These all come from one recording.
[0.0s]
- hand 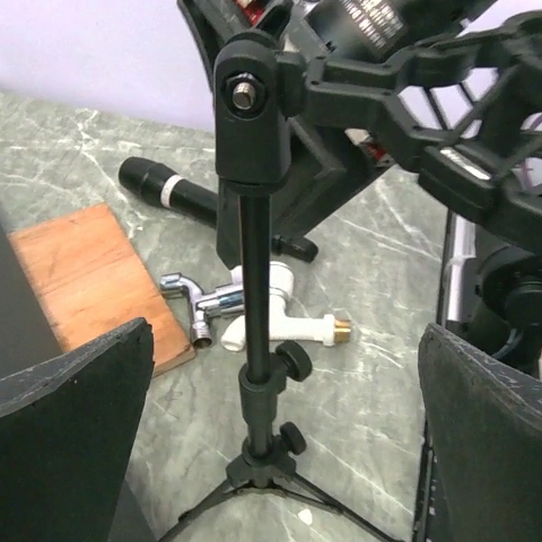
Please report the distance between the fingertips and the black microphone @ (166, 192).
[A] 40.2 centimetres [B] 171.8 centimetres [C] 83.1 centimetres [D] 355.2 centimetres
[A]
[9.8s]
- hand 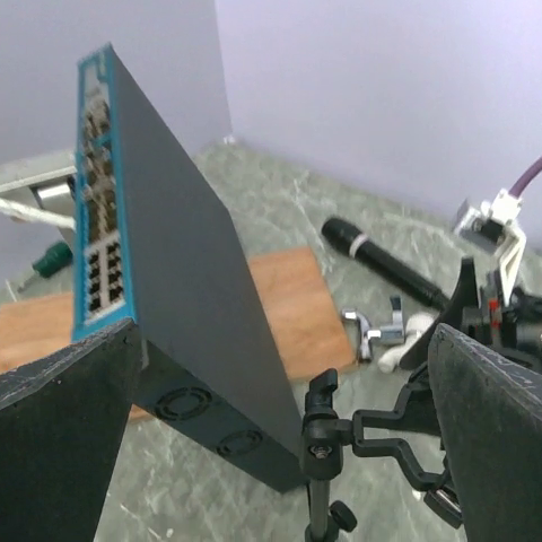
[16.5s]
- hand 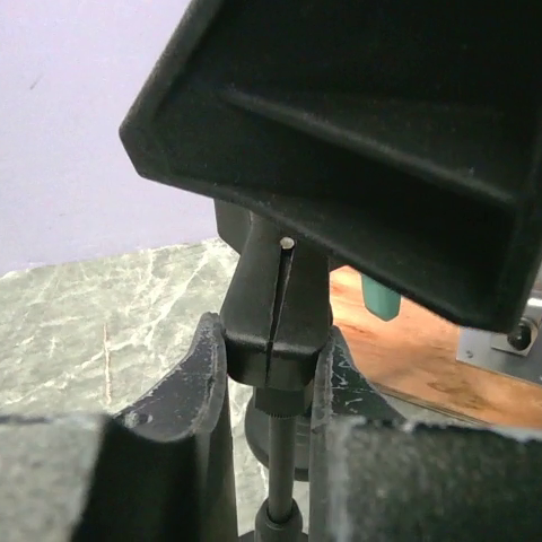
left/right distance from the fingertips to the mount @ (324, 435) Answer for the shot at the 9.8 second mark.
1.5 centimetres right.
